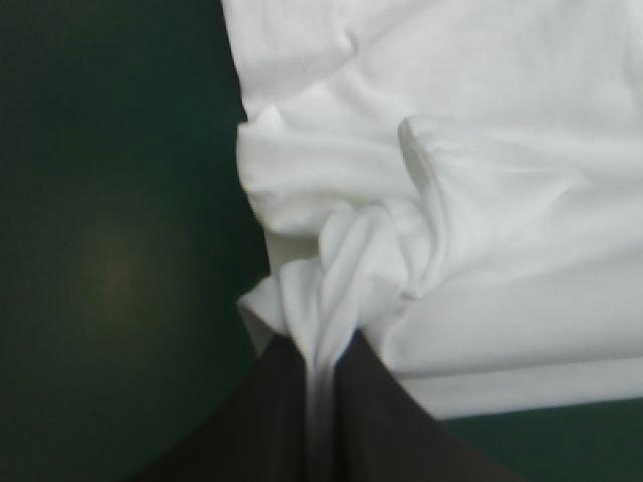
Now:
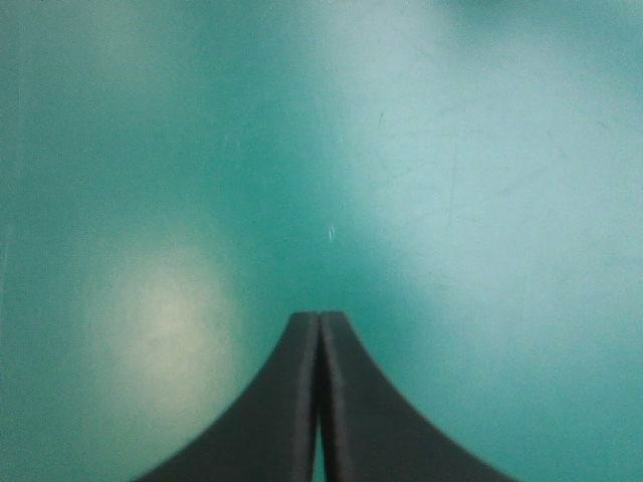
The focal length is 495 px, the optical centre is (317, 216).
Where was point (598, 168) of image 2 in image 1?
out of view
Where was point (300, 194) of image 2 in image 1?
out of view
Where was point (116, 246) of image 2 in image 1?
out of view
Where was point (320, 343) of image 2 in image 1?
on the gripper
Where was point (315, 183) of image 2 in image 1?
out of view
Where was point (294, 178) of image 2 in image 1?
out of view
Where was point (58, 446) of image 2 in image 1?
out of view
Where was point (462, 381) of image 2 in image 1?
out of view
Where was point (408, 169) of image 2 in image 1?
out of view
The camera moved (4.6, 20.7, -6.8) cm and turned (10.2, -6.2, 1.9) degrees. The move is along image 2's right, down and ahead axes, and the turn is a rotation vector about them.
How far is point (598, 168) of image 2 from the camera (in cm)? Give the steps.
Same point in image 1: out of view, so can't triangulate
Depth by eye ≈ 25.7 cm
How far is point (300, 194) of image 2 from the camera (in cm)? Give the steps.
Same point in image 1: out of view, so can't triangulate
Depth by eye ≈ 27.3 cm
